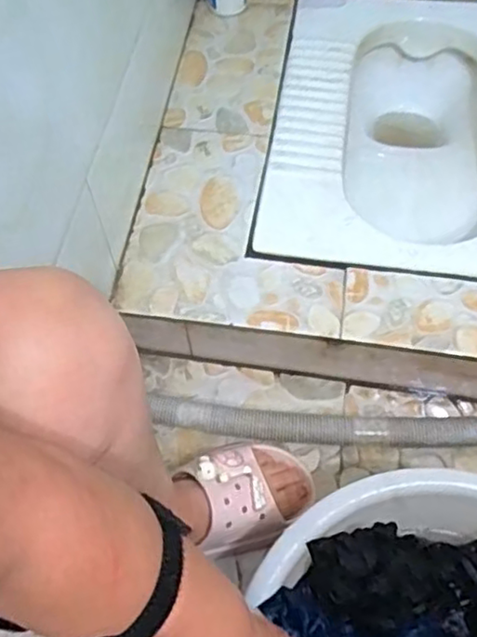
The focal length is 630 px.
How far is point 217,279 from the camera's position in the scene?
742 mm

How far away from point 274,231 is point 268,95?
9.46 inches

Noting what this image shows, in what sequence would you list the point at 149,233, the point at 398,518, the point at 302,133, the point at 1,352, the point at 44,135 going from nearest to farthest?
the point at 1,352 < the point at 44,135 < the point at 398,518 < the point at 149,233 < the point at 302,133

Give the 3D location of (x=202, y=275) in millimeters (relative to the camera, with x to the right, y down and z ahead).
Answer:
(-43, -52, 746)

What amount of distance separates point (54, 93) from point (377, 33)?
2.208 feet

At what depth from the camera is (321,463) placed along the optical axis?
0.752m

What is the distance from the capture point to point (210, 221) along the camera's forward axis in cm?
78.5

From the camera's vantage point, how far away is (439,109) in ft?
3.541

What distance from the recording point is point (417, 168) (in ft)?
3.160

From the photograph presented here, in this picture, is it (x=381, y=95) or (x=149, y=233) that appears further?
(x=381, y=95)

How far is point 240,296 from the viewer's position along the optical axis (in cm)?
72.8

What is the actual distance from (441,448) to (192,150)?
0.484 metres

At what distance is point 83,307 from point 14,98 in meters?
0.182

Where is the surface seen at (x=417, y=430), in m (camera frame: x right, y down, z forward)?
(0.202, 0.123, 0.736)

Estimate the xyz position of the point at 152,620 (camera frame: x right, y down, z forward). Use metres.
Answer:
(-0.045, 0.153, 0.341)

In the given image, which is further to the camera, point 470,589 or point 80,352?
point 470,589

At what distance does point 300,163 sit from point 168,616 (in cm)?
61.7

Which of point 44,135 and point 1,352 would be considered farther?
point 44,135

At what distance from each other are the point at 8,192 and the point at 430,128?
0.849 metres

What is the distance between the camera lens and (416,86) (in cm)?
105.7

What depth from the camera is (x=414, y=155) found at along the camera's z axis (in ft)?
3.292

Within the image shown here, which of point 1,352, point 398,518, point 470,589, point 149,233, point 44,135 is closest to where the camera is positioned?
point 1,352

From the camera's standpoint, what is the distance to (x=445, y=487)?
0.591 m
